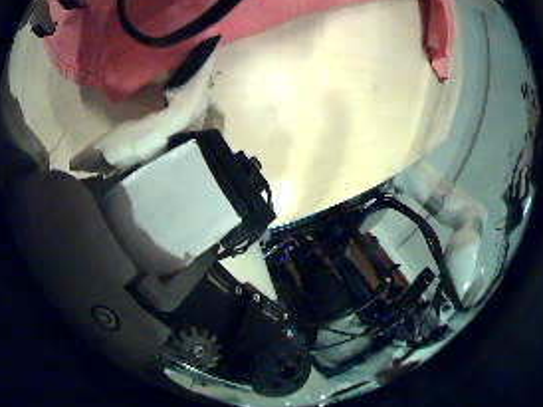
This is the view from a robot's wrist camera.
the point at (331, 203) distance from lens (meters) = 0.200
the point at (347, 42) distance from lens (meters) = 0.052
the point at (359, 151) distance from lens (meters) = 0.141
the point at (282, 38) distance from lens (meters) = 0.045
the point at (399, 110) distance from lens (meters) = 0.118
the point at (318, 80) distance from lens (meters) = 0.070
